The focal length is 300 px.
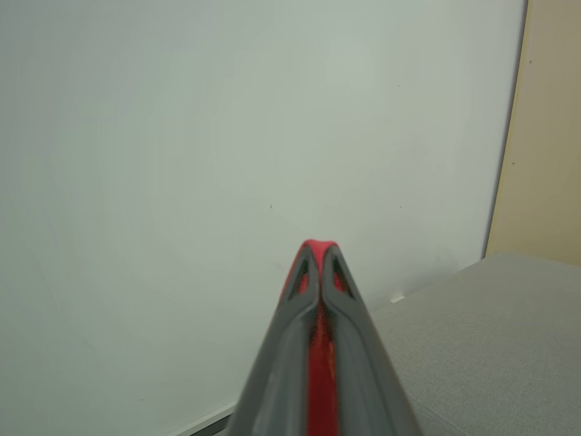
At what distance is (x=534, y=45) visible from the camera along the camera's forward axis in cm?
122.6

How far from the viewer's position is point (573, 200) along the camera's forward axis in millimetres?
1177

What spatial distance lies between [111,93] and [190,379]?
0.626 m

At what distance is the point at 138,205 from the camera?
0.578 metres

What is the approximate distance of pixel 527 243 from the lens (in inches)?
52.49

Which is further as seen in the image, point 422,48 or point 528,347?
point 422,48

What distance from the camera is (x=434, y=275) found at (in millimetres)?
1280

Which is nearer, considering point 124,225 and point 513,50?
point 124,225

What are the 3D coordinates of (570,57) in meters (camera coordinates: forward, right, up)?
(1.128, 1.178, 0.683)

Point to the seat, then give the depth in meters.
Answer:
[517, 338], 0.566 meters

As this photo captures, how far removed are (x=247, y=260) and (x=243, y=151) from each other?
259 mm

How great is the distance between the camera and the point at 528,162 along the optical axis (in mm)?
1303

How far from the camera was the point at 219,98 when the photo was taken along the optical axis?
63.3cm

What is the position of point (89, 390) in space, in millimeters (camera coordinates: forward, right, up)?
(570, -395, -338)

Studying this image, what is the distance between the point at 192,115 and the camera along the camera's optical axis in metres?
0.609

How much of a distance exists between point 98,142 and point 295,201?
435 mm

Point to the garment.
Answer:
(320, 338)

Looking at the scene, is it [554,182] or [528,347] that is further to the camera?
[554,182]

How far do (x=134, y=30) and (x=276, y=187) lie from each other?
405mm
